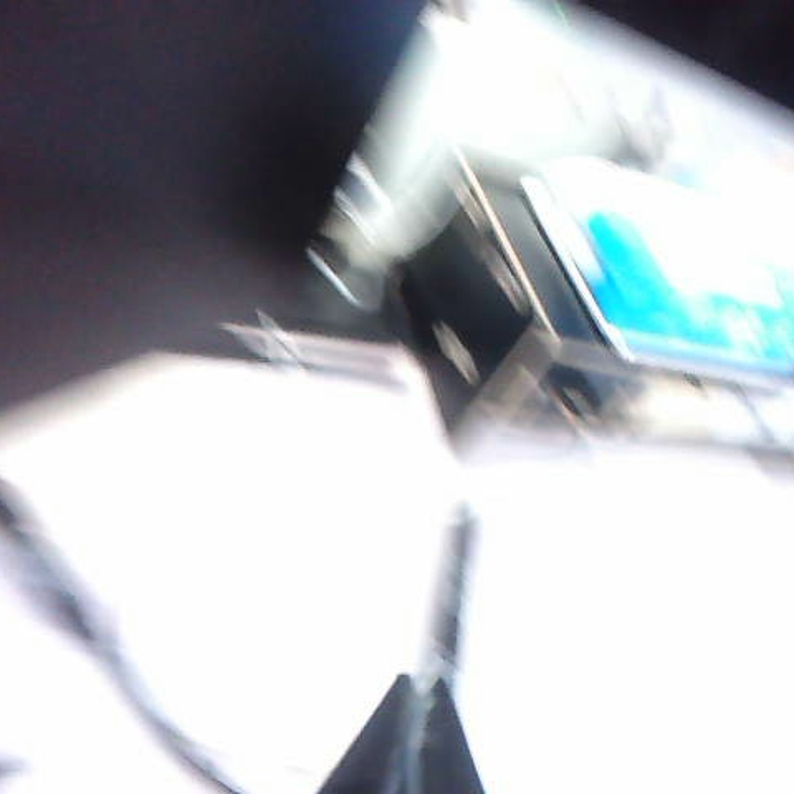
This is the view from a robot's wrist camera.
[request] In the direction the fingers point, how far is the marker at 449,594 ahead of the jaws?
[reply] Estimated 24.2 centimetres.
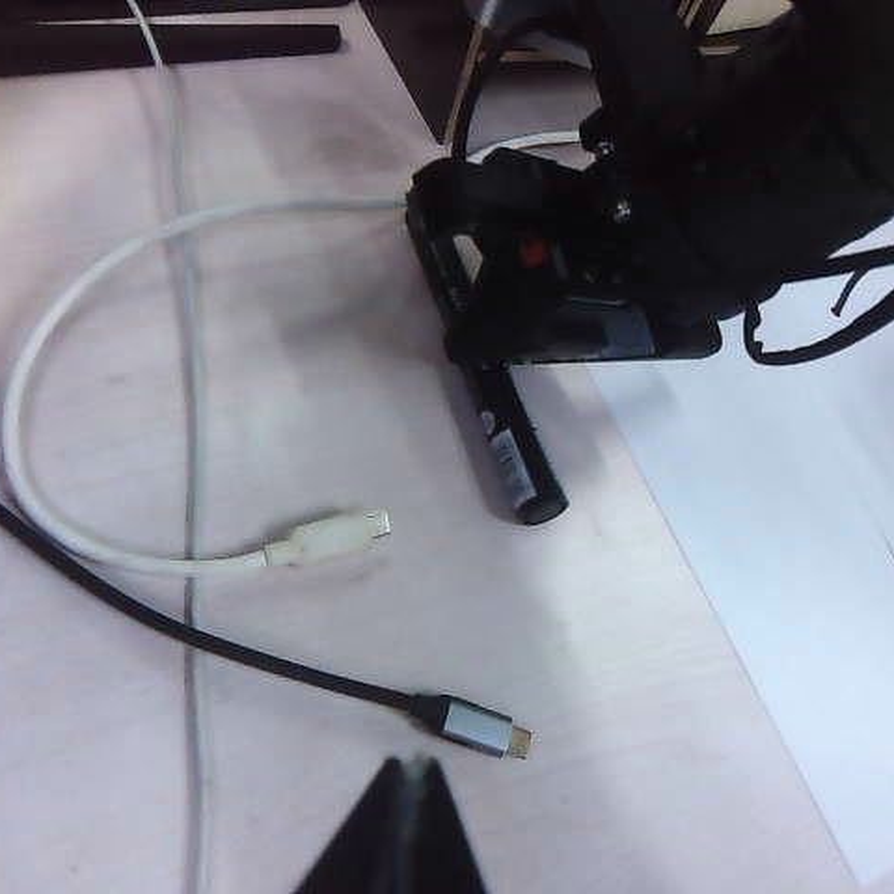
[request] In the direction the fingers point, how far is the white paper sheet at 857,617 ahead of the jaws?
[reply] Estimated 17.8 centimetres.
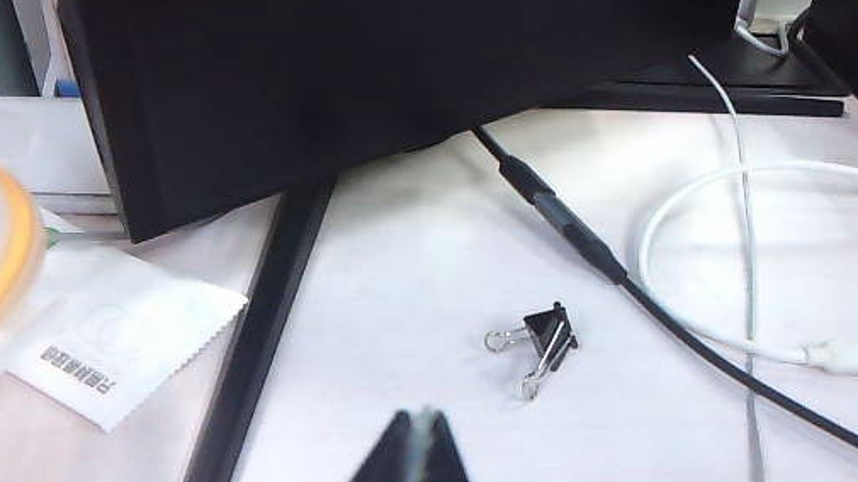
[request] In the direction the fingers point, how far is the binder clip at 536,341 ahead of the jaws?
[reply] Estimated 16.1 centimetres.
